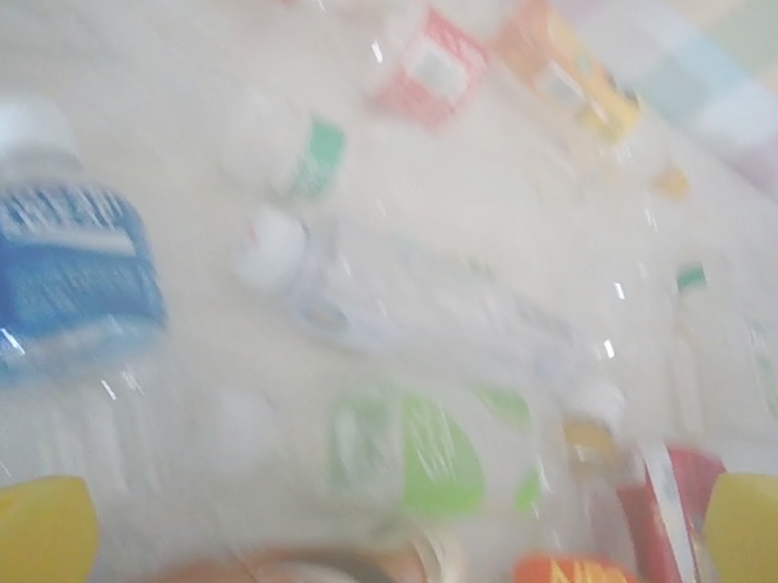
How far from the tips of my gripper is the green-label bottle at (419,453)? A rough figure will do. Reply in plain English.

Looks like 6 inches.

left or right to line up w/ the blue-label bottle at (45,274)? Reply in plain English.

Left, judging by the image.

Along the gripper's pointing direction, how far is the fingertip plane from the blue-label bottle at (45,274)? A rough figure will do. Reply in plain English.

Something like 4 inches.

